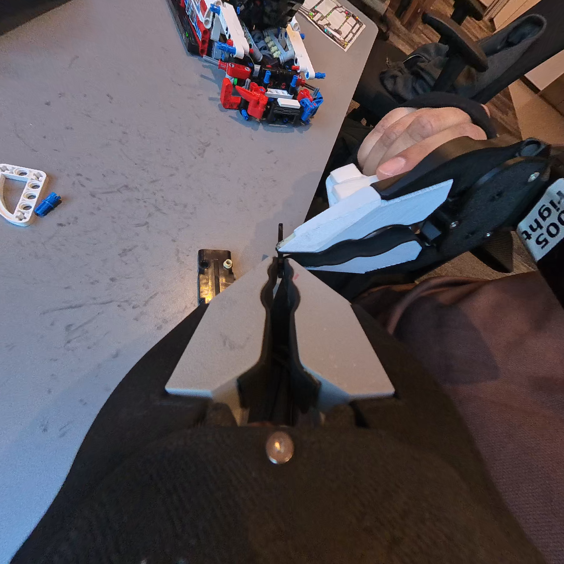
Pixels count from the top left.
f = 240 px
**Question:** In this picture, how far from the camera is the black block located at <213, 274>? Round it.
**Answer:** approximately 17 centimeters

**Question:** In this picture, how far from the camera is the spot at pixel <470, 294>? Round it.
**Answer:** approximately 21 centimeters

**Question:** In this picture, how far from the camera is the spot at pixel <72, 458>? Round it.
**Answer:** approximately 11 centimeters

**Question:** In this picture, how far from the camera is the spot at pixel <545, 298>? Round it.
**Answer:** approximately 18 centimeters

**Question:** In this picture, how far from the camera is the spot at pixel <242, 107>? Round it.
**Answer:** approximately 24 centimeters

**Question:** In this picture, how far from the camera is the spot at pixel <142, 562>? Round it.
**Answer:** approximately 4 centimeters

